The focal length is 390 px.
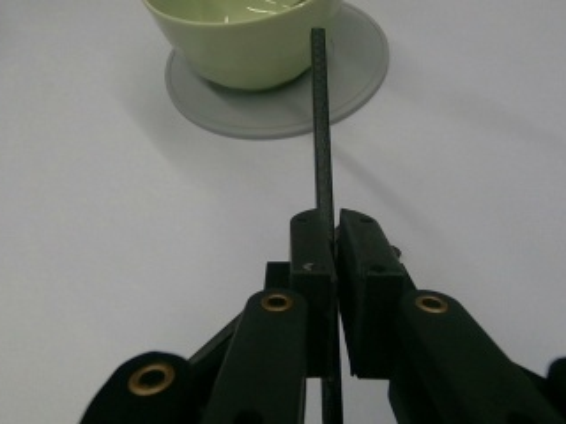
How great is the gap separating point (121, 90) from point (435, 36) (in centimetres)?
23.2

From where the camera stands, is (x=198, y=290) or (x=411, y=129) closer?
(x=198, y=290)

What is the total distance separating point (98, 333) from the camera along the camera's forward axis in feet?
0.605

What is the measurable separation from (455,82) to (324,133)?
174 mm

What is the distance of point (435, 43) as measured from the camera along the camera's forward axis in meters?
0.273

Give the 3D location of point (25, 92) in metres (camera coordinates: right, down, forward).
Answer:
(-0.193, -0.090, 0.290)

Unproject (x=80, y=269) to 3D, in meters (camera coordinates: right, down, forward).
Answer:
(-0.106, 0.030, 0.204)

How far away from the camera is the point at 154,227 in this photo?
0.213 meters

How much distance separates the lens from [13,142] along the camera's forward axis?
0.861 feet

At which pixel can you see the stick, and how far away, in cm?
[321, 113], 12.7 cm

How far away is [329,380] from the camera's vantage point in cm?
8.3

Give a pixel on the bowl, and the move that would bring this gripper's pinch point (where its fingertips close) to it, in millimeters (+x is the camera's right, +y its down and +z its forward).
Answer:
(227, 34), offset (-39, -96, 81)

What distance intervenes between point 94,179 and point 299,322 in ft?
0.697

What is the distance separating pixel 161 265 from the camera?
0.200m

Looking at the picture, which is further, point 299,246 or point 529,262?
point 529,262

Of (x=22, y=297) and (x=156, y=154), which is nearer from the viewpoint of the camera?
(x=22, y=297)

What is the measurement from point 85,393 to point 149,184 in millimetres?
114

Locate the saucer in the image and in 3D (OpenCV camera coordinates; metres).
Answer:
[342, 87], at (0.039, -0.082, 0.251)

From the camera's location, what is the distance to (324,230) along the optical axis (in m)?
0.092

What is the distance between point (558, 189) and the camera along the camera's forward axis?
0.652 ft
